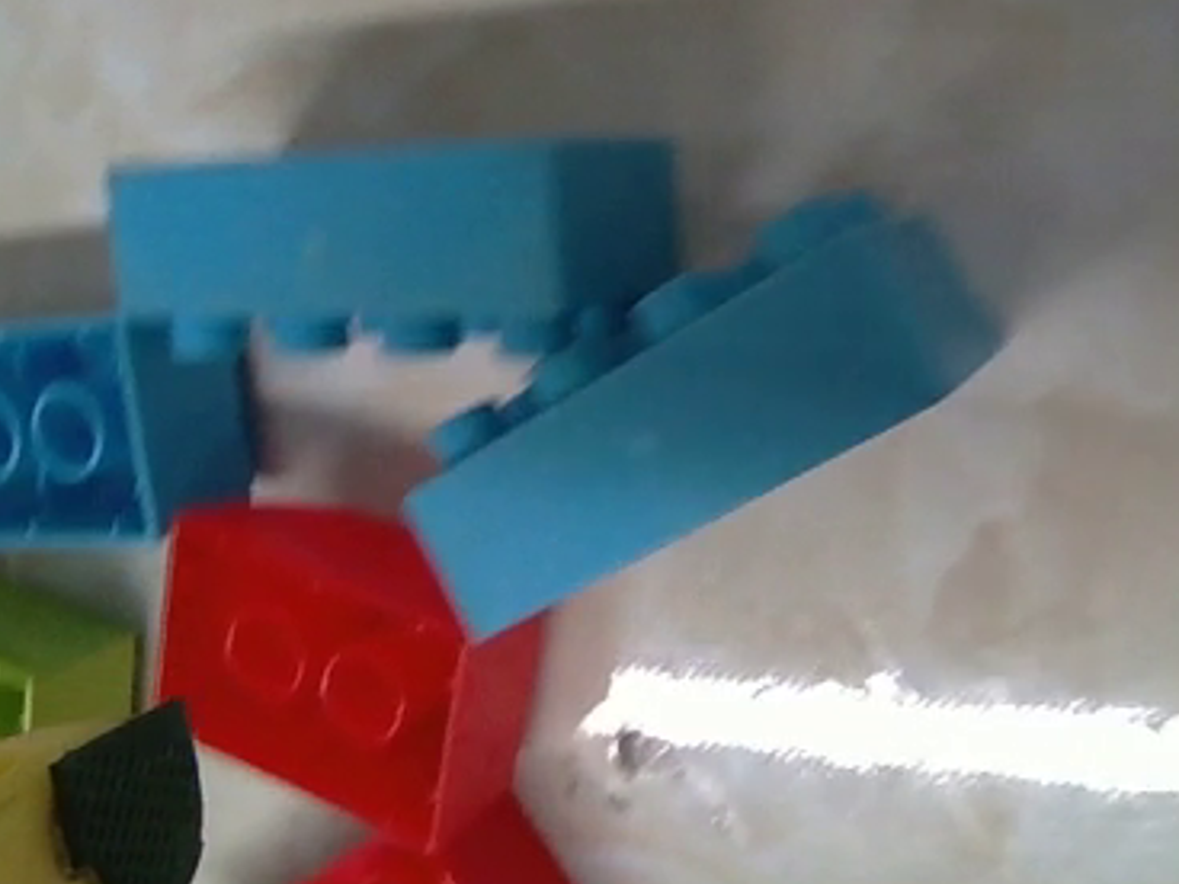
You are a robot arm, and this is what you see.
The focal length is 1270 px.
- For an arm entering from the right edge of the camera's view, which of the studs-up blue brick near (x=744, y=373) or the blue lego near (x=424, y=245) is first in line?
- the studs-up blue brick
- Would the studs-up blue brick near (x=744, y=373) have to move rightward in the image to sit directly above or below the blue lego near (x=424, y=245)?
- no
